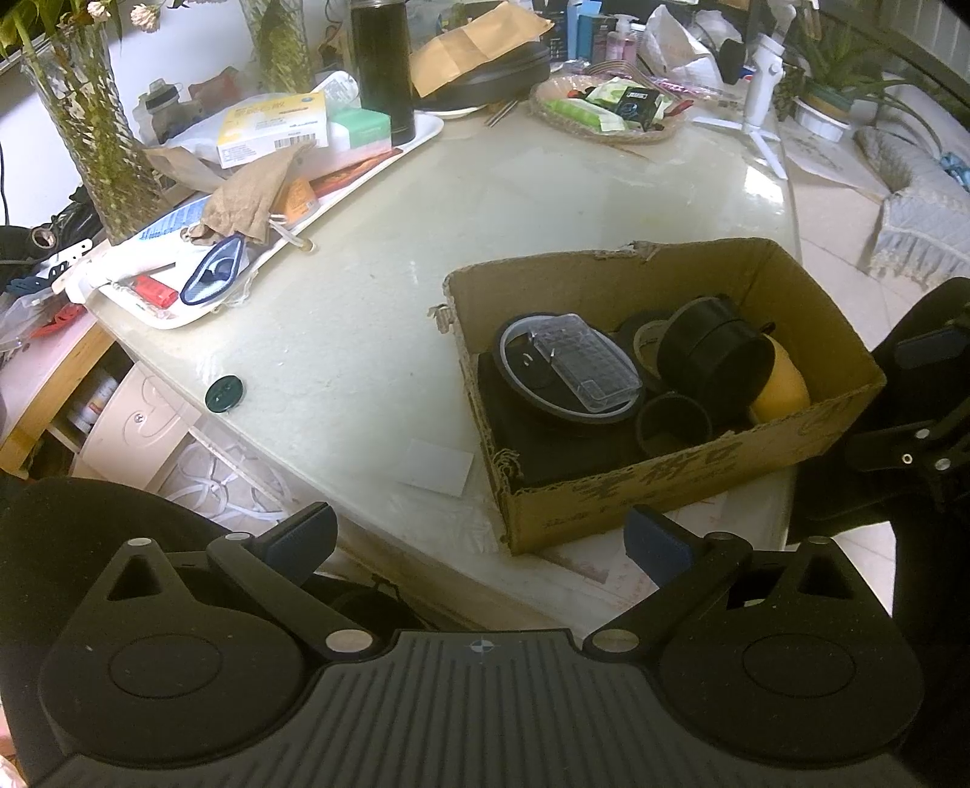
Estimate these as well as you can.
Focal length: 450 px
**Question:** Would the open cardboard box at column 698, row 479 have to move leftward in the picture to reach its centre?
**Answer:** yes

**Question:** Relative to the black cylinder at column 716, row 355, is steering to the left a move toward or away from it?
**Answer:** away from

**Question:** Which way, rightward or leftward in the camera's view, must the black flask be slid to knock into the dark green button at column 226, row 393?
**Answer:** leftward

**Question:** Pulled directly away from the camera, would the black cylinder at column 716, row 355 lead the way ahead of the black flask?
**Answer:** no

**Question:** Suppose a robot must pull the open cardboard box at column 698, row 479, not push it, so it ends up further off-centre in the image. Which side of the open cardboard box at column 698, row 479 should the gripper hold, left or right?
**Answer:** right

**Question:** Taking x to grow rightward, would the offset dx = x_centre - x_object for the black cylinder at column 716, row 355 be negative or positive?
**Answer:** negative

